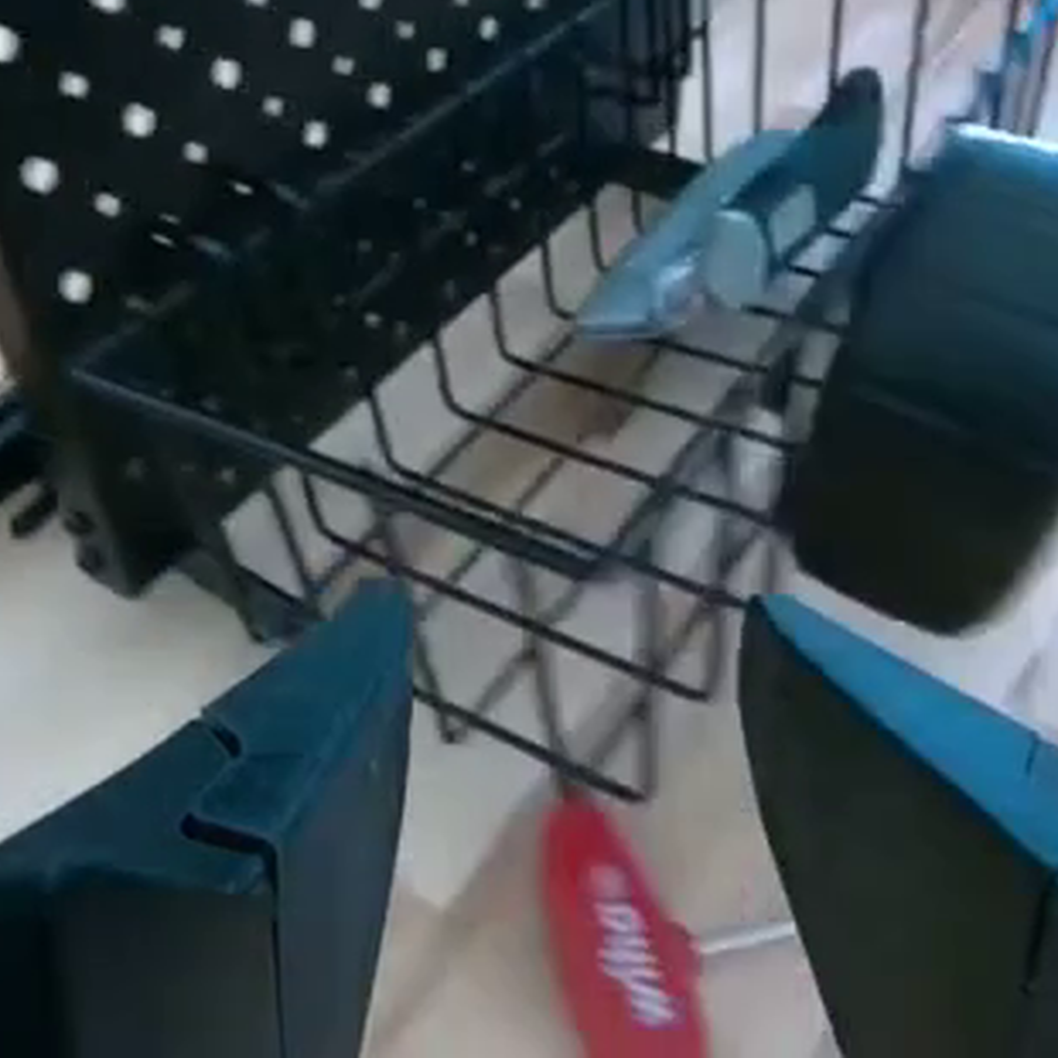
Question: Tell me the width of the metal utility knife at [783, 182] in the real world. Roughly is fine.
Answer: About 4 cm.

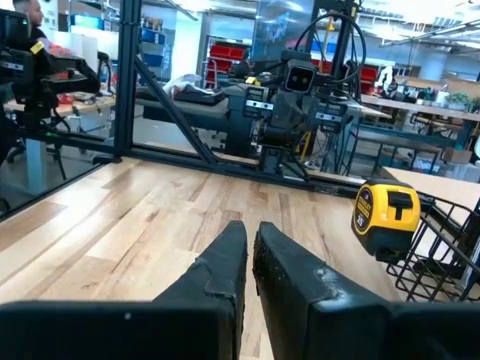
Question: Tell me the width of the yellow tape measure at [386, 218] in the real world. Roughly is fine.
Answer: About 7 cm.

